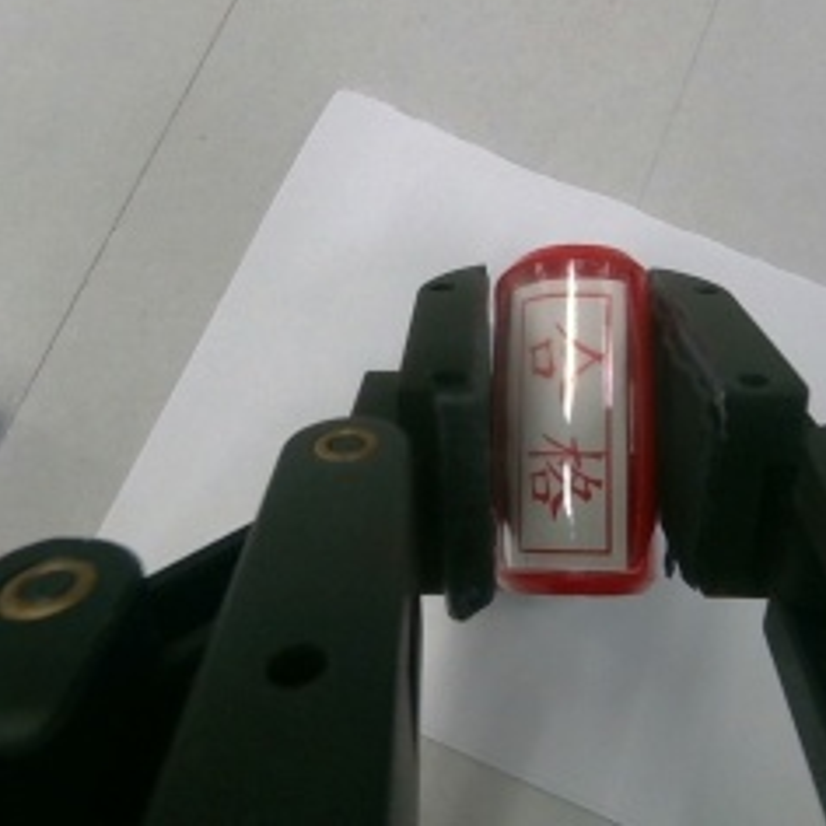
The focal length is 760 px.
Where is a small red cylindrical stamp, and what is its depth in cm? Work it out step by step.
Position in the image: (572, 390)
Opposite edges: (574, 246), (574, 593)
Size in pixels = 593 - 246 = 347 px
Real size: about 4.7 cm
Depth = focal length * real size / size in pixels = 760 * 4.7 / 347 = 10.3 cm
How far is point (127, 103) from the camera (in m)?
0.148
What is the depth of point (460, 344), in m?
0.093
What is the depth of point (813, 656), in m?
0.077
